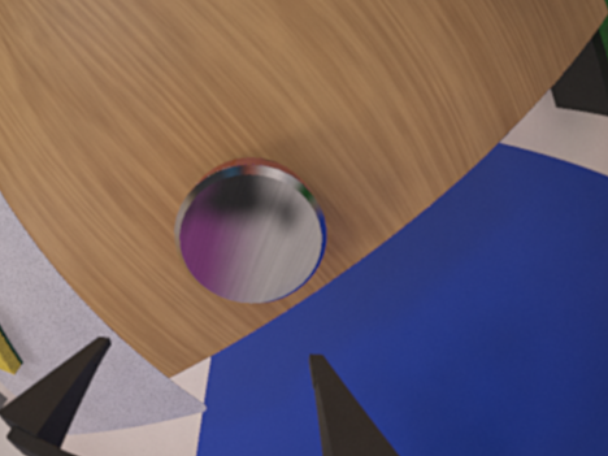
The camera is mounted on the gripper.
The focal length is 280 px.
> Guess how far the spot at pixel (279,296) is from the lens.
I'd say 16.2 cm.
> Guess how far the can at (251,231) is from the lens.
I'd say 14.3 cm.
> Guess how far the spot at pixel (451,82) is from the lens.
I'd say 16.1 cm.
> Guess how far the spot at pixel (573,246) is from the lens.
I'd say 34.6 cm.
